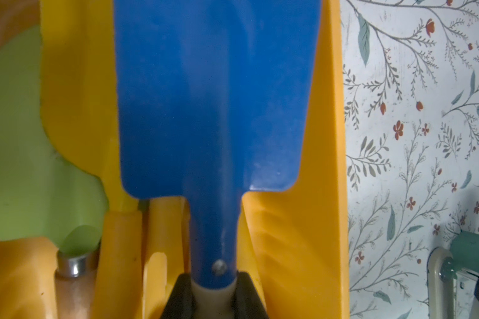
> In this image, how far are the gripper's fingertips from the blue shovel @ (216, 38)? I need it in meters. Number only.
0.092
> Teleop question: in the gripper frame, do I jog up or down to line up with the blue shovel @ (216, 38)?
up
